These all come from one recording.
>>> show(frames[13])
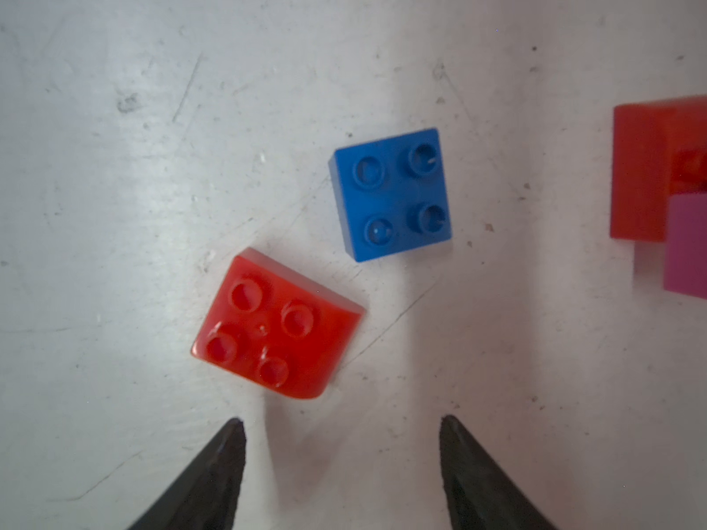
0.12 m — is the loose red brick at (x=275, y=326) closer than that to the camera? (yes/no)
yes
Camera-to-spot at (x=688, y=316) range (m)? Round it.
around 0.14 m
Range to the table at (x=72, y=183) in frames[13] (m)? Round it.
around 0.09 m
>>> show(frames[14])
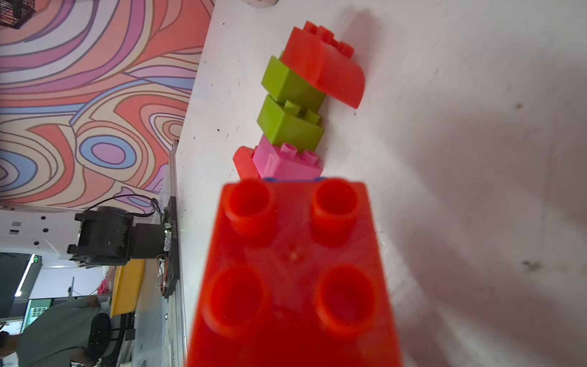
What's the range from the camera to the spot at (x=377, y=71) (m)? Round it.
around 0.13 m
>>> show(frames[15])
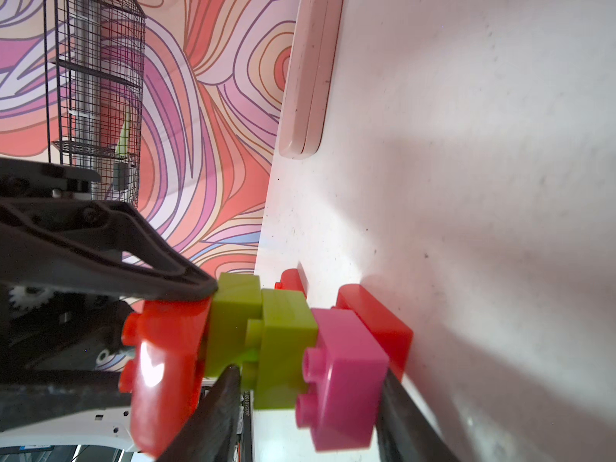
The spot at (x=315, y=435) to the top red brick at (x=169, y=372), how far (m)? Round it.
around 0.05 m
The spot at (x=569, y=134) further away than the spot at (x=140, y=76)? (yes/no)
no
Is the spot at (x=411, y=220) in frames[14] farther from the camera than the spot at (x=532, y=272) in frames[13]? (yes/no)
no
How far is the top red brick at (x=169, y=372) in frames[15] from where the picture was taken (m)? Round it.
around 0.08 m
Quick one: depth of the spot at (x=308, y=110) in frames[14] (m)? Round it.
around 0.16 m
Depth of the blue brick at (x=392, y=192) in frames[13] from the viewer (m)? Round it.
around 0.09 m
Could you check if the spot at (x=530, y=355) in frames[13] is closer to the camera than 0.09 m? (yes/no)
no
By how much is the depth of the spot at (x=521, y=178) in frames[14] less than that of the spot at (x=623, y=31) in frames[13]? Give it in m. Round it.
0.04 m
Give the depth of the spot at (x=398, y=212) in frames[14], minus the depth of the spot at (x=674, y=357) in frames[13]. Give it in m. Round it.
-0.04 m
